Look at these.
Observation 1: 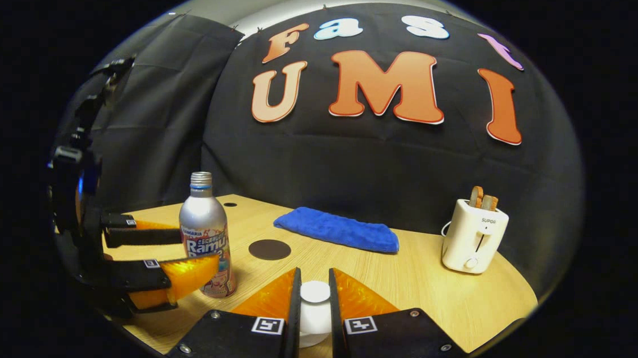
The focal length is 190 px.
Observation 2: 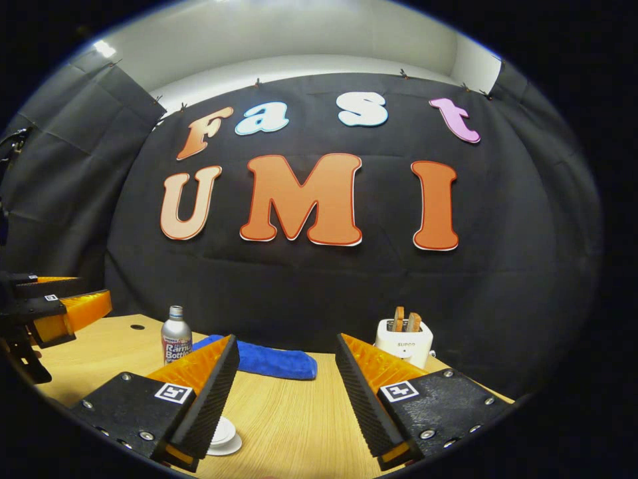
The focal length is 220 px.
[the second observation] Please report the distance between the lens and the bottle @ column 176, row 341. The depth is 28.1 cm.
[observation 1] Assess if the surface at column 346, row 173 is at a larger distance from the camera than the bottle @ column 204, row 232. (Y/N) Y.
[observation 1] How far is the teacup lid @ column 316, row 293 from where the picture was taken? Around 10.5 cm.
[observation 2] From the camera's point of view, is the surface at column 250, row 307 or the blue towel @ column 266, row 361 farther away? The surface at column 250, row 307.
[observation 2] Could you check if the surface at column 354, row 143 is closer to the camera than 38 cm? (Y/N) N.
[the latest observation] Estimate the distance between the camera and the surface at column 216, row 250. Its depth is about 61.1 cm.
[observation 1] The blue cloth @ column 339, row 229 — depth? Estimated at 48.6 cm.
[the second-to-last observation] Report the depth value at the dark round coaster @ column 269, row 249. Its depth is about 37.8 cm.
